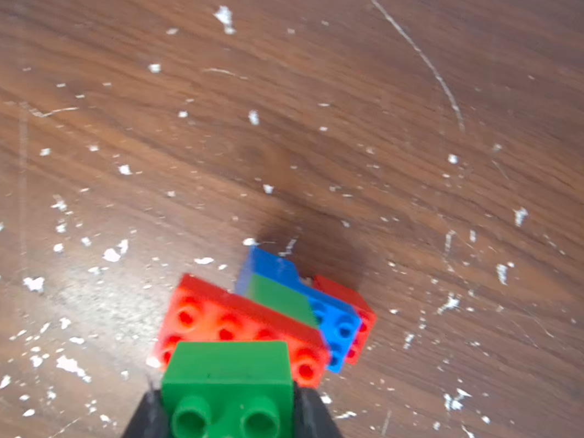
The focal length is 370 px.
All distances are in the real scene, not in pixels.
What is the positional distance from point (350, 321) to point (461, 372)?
123 mm

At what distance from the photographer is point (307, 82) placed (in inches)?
9.53

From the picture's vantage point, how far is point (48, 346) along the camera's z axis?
0.242m

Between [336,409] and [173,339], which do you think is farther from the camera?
[336,409]

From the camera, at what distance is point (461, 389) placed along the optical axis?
0.938 ft

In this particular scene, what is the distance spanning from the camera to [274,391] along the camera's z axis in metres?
0.085

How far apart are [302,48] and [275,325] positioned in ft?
0.553

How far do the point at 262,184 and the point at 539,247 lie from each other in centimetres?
18.2

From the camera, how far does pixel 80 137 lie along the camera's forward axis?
0.741ft

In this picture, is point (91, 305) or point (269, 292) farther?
point (91, 305)

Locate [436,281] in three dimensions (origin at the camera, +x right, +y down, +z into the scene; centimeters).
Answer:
(9.2, 3.8, 27.2)

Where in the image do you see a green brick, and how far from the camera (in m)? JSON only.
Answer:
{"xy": [228, 419], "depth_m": 0.084}

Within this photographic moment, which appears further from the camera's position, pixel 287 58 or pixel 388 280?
pixel 388 280

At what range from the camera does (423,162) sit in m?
0.259

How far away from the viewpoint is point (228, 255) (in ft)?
0.824

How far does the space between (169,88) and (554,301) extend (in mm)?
284

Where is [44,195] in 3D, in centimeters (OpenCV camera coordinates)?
(-17.1, -1.5, 22.7)

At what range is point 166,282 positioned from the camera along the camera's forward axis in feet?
0.813
